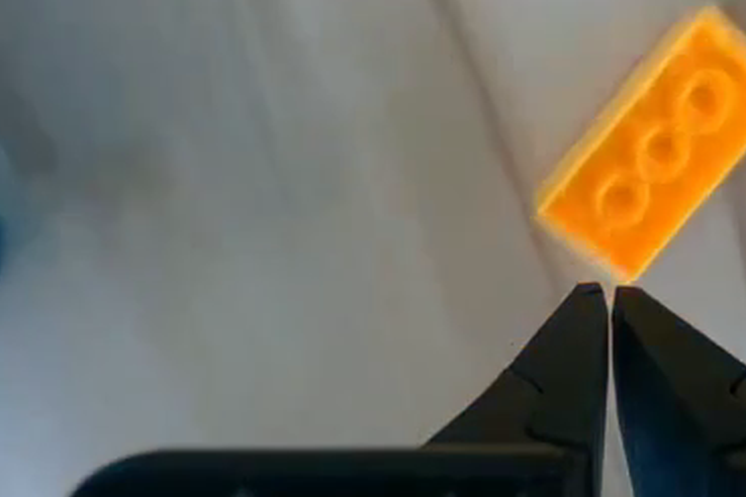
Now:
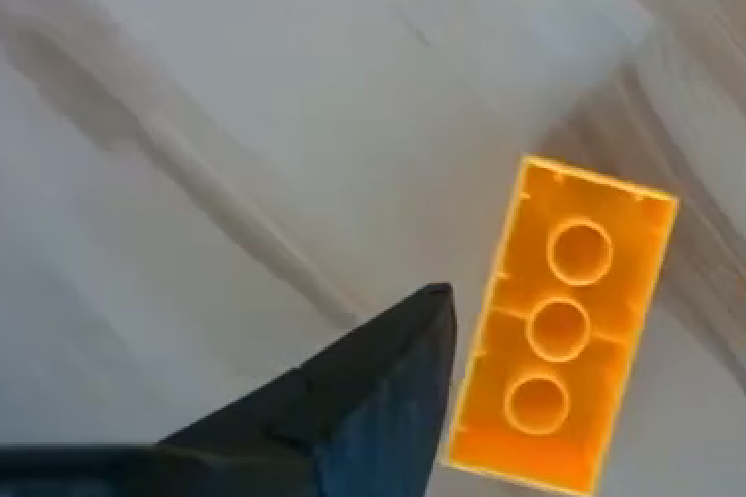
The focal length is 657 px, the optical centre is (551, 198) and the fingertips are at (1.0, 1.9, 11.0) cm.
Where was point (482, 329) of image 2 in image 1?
[608, 131]
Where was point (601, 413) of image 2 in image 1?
[661, 231]
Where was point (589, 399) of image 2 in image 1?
[657, 217]
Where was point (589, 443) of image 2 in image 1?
[643, 246]
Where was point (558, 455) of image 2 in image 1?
[619, 243]
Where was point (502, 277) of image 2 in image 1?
[642, 98]
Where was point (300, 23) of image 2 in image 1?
out of view
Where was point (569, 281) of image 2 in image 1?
[684, 125]
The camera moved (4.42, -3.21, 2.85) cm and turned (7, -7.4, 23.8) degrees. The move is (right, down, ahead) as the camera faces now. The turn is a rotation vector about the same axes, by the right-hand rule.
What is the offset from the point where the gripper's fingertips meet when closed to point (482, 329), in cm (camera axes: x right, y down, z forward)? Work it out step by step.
In image 1: (608, 131)
Lens distortion: small
With the camera's turn undone = (608, 131) rotated by (-7, 7.4, -23.8) degrees = (676, 174)
Disparity in x = 676 - 482 = 194 px
Pixels from centre = 676 - 551 = 125 px
Depth = (focal length · move right - pixels from centre · move ahead) / disparity = (657 · 4.42 - 125 · 2.85) / 194 = (2903.94 - 356.25) / 194 = 2547.69 / 194 = 13.1 cm
Right of the camera = (x - centre x) · depth / focal length = (482 - 551) · 13.1 / 657 = -1.4 cm
Down from the camera = (y - centre y) · depth / focal length = (329 - 198) · 13.1 / 657 = 2.6 cm
From the fingertips = (right, down, depth) - fingertips = (-1.4, 2.6, 13.1) - (1.0, 1.9, 11.0) = (-2.4, 0.7, 2.1) cm
Between the fingers? no
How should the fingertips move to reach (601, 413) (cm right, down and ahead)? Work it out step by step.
In image 1: (661, 231)
Lens distortion: small
With the camera's turn undone = (661, 231) rotated by (-7, 7.4, -23.8) degrees = (771, 245)
Disparity in x = 771 - 601 = 170 px
Pixels from centre = 771 - 551 = 220 px
Depth = (focal length · move right - pixels from centre · move ahead) / disparity = (657 · 4.42 - 220 · 2.85) / 170 = (2903.94 - 627) / 170 = 2276.94 / 170 = 13.4 cm
Right of the camera = (x - centre x) · depth / focal length = (601 - 551) · 13.4 / 657 = 1.0 cm
Down from the camera = (y - centre y) · depth / focal length = (413 - 198) · 13.4 / 657 = 4.4 cm
From the fingertips = (right, down, depth) - fingertips = (1.0, 4.4, 13.4) - (1.0, 1.9, 11.0) = (0.0, 2.5, 2.4) cm
Between the fingers? no
